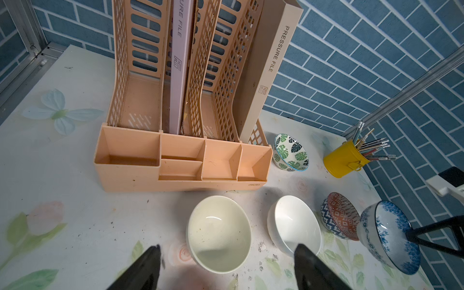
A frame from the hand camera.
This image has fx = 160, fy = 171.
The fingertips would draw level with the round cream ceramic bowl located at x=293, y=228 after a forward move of 19 cm.
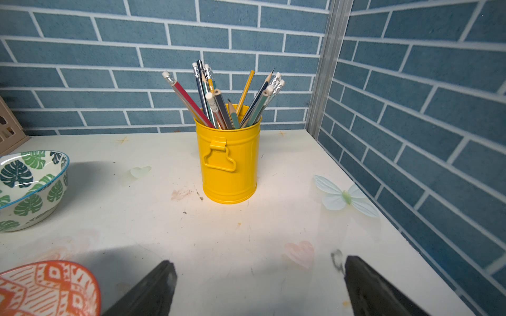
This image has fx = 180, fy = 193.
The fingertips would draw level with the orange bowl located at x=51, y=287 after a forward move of 2 cm.
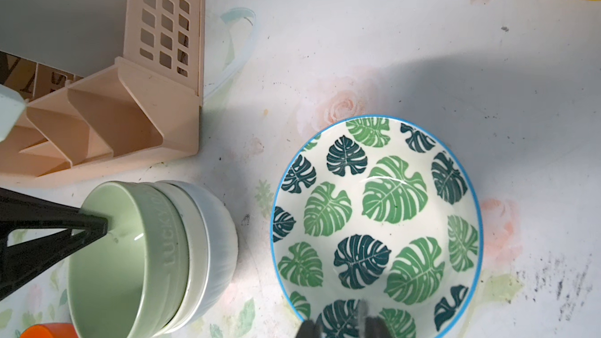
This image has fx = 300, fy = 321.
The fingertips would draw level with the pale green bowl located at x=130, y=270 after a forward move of 13 cm.
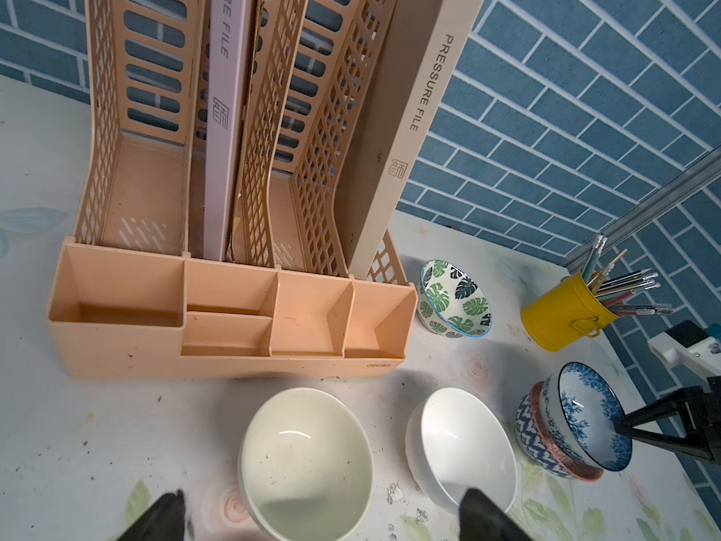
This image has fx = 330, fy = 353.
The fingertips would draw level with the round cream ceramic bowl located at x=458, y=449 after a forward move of 20 cm.
